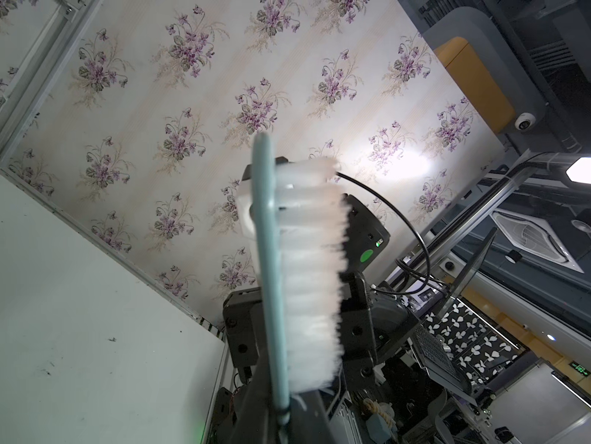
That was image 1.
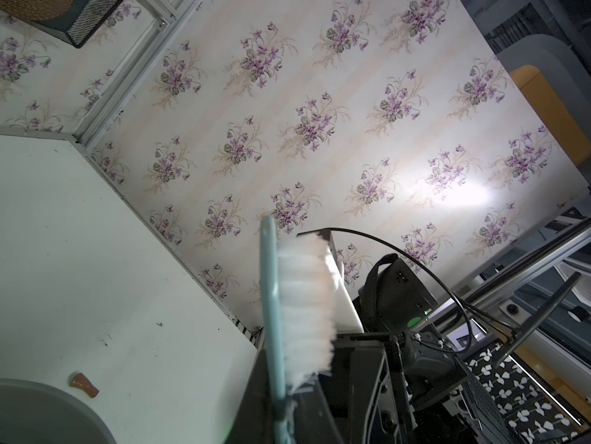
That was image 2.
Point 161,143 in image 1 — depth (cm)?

About 64.3 cm.

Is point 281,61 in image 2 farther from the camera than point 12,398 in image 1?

Yep.

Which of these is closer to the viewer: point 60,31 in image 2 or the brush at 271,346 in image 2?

The brush at 271,346 in image 2.

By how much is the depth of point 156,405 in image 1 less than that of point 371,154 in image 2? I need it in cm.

25.9 cm.

